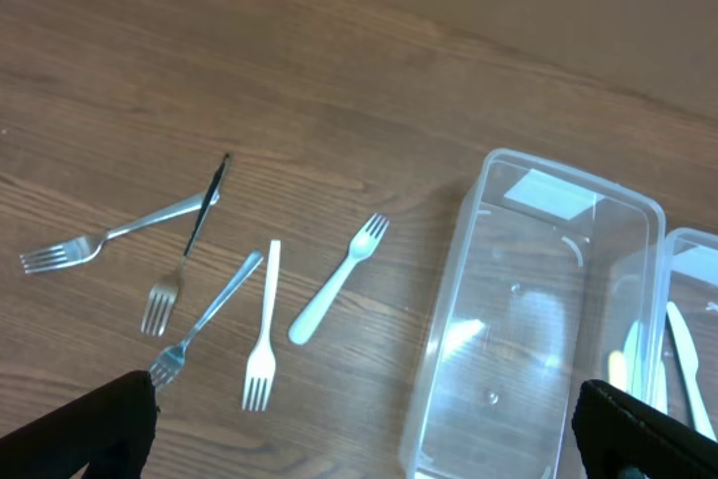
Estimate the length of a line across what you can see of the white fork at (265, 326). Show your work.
Actual span ≈ 17.0 cm
Edges: (255, 410), (276, 239)
Span in the image = √((276 - 255)² + (410 - 239)²) = 172 px
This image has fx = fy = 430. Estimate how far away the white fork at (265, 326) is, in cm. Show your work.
Distance from the camera = focal length · actual span / span in the image = 430 · 17.0 / 172 = 42.5 cm
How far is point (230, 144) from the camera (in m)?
0.483
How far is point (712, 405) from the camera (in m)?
0.469
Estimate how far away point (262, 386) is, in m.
0.416
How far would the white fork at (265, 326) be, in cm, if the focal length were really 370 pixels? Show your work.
Distance from the camera = focal length · actual span / span in the image = 370 · 17.0 / 172 = 36.6 cm
